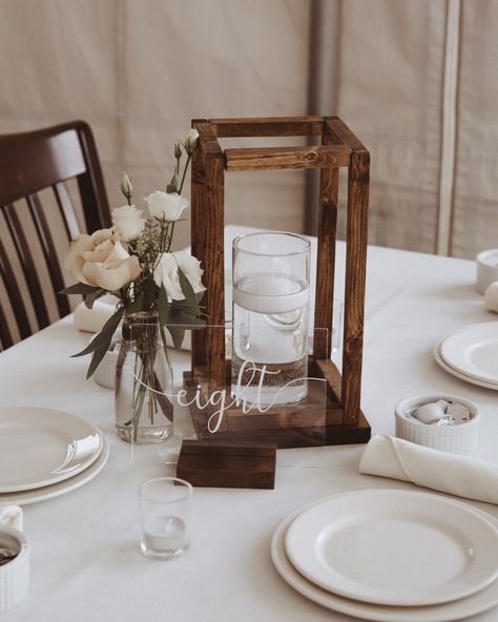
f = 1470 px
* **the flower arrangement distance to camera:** 1.43 m
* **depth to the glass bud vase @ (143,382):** 1.47 m
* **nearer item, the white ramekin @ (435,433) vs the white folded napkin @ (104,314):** the white ramekin
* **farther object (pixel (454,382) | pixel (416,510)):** pixel (454,382)
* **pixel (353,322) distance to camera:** 1.48 m
